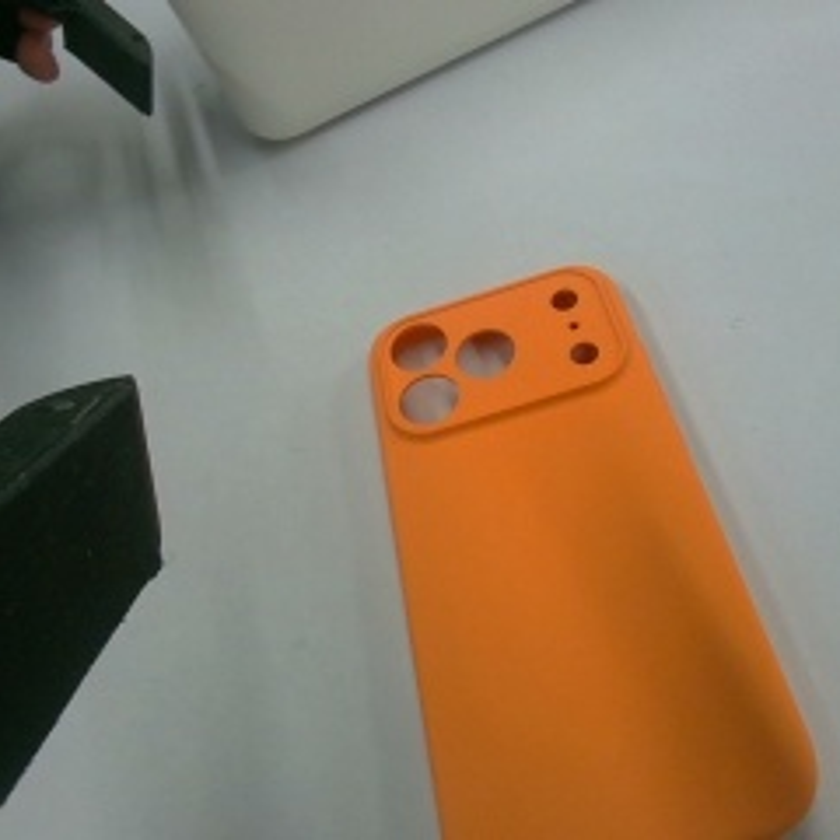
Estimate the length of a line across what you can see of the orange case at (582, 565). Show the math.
Physical size ≈ 7.4 cm
Opposite edges: (404, 594), (725, 543)
Size in pixels = √((725 - 404)² + (594 - 543)²) = 325 px
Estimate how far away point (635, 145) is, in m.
0.262
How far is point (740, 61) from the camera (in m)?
0.272
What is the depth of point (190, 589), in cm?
20.8
